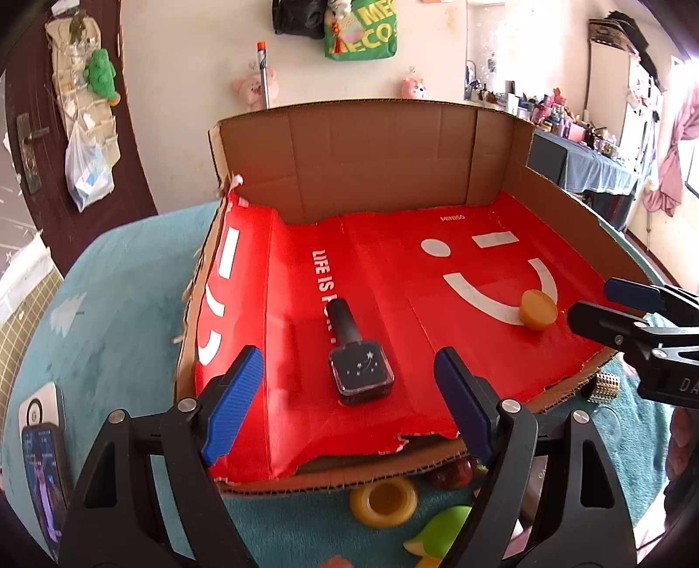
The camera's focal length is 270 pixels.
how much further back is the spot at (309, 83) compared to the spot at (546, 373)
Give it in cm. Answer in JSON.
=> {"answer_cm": 82}
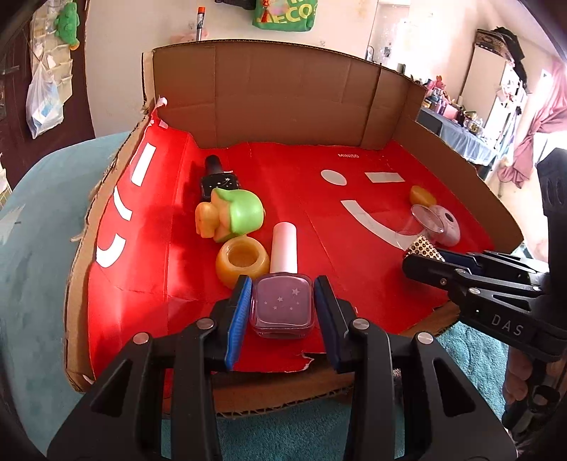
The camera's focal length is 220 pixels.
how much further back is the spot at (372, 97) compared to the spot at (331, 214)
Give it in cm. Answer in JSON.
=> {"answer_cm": 6}
